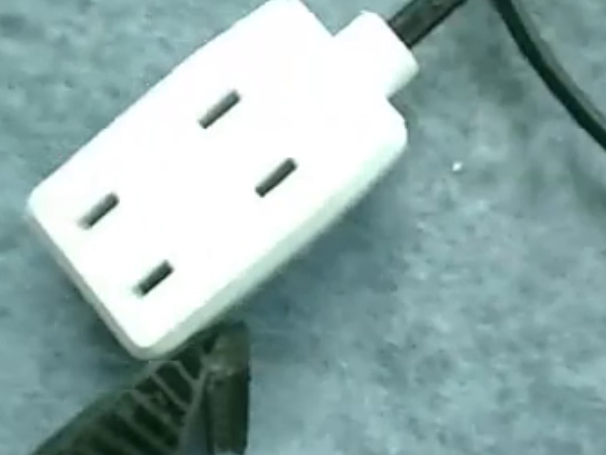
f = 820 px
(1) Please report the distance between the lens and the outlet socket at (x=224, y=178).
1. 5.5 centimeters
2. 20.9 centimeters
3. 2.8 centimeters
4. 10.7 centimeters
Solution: 4
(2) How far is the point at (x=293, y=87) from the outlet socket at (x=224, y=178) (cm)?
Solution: 1.5 centimeters
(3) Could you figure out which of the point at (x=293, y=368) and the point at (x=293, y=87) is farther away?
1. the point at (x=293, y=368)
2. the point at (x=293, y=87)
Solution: 1
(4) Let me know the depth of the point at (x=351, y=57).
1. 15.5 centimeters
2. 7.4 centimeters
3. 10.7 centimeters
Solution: 3
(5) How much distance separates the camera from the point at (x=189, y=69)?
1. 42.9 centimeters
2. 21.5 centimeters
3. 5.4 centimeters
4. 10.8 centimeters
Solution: 4
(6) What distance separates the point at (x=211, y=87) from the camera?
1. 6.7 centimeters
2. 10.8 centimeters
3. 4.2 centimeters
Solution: 2
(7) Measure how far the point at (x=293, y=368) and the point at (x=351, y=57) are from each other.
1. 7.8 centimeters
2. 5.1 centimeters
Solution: 2
